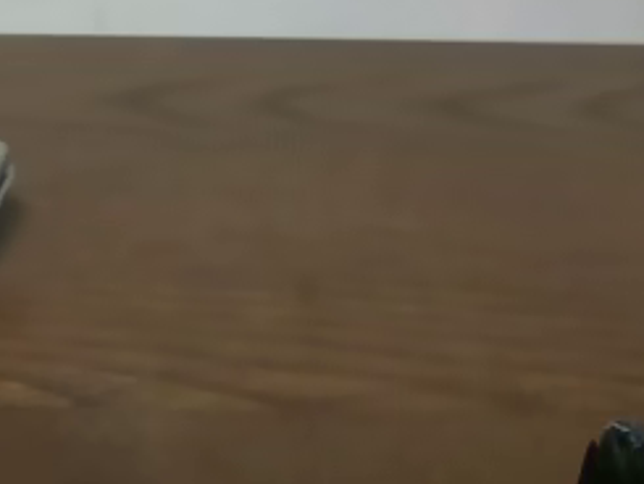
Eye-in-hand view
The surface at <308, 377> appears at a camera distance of 34.4 centimetres.
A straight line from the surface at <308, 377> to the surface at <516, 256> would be 13.3 centimetres long.
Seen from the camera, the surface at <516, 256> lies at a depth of 42.3 centimetres.
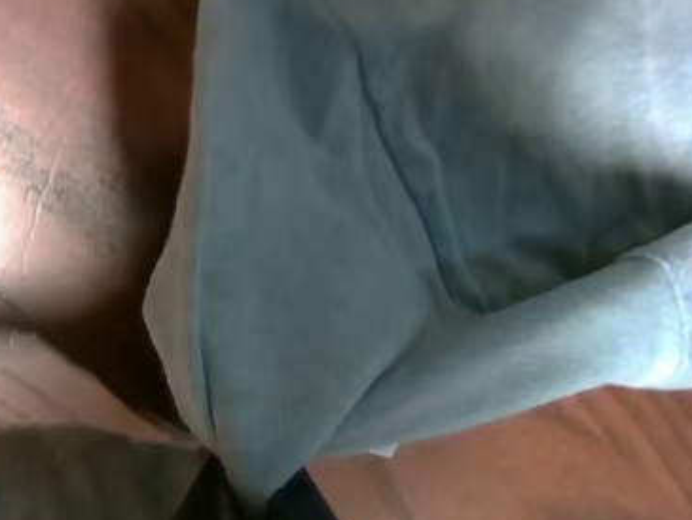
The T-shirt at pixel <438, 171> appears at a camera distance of 17.0 centimetres.
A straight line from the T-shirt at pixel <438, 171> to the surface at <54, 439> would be 12.9 centimetres long.
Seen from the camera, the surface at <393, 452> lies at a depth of 20.7 centimetres.
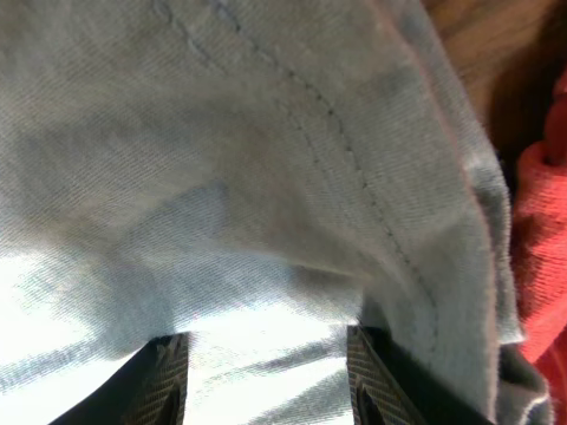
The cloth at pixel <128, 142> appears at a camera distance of 6.5 centimetres.
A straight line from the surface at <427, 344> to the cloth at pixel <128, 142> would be 6.7 centimetres long.
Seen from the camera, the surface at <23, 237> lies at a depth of 7.1 centimetres.
